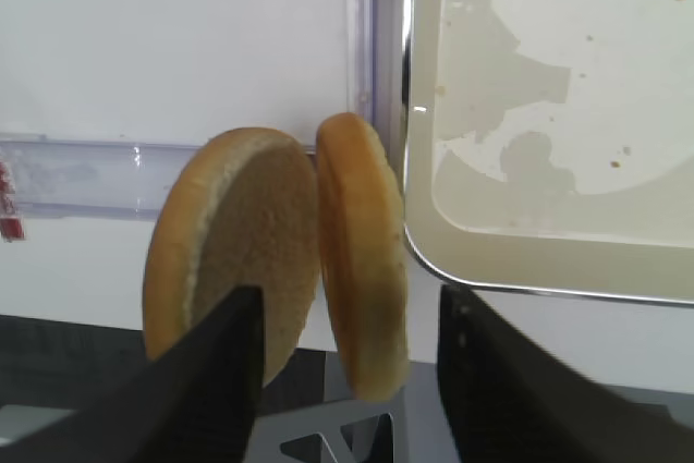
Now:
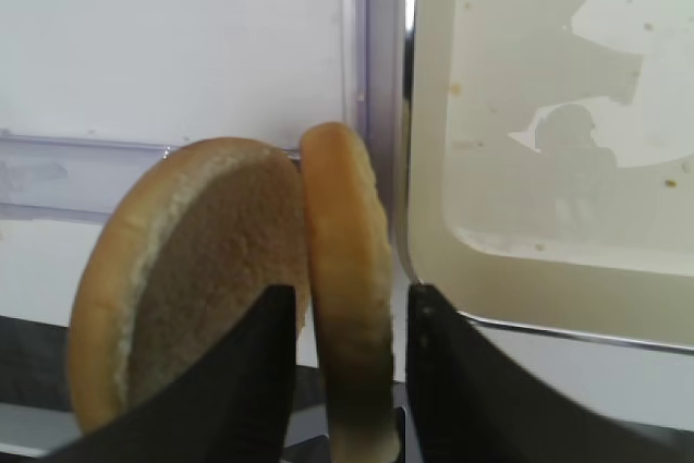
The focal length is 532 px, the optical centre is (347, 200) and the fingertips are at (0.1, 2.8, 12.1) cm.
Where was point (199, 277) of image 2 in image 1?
[240, 237]
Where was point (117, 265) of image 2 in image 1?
[186, 214]
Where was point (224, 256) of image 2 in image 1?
[258, 224]
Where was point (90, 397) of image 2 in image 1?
[163, 323]
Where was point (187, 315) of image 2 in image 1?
[230, 268]
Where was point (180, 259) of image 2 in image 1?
[229, 218]
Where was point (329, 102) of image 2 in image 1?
[334, 103]
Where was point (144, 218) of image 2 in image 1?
[205, 180]
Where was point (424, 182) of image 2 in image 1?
[417, 171]
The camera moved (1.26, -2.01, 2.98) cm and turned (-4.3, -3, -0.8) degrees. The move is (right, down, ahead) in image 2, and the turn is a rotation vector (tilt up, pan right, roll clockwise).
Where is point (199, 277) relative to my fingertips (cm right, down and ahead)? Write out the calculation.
In image 1: (240, 237)
Lens distortion: small
With the camera's turn undone = (240, 237) rotated by (4.3, 3, 0.8) degrees = (269, 196)
Shift in y = 196 - 277 = -81 px
Pixels from centre = 196 - 200 = -4 px
Depth = (focal length * move down - pixels from centre * move ahead) / shift = (532 * (-2.01) - (-4) * 2.98) / (-81) = (-1069.32 - (-11.92)) / (-81) = -1057.4 / (-81) = 13.1 cm
Right of the camera = (x - centre x) * depth / focal length = (199 - 347) * 13.1 / 532 = -3.6 cm
Down from the camera = (y - centre y) * depth / focal length = (277 - 200) * 13.1 / 532 = 1.9 cm
Offset = (right, down, depth) - fingertips = (-3.6, 1.9, 13.1) - (0.1, 2.8, 12.1) = (-3.7, -0.9, 1.0) cm
Is that point where the fingertips would close? maybe
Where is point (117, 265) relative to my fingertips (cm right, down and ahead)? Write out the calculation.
In image 1: (186, 214)
Lens distortion: small
With the camera's turn undone = (186, 214) rotated by (4.3, 3, 0.8) degrees = (216, 172)
Shift in x = 216 - 117 = 99 px
Pixels from centre = 216 - 347 = -131 px
Depth = (focal length * move right - pixels from centre * move ahead) / shift = (532 * 1.26 - (-131) * 2.98) / 99 = (670.32 - (-390.38)) / 99 = 1060.7 / 99 = 10.7 cm
Right of the camera = (x - centre x) * depth / focal length = (117 - 347) * 10.7 / 532 = -4.6 cm
Down from the camera = (y - centre y) * depth / focal length = (265 - 200) * 10.7 / 532 = 1.3 cm
Offset = (right, down, depth) - fingertips = (-4.6, 1.3, 10.7) - (0.1, 2.8, 12.1) = (-4.7, -1.5, -1.4) cm
Is that point where the fingertips would close? no
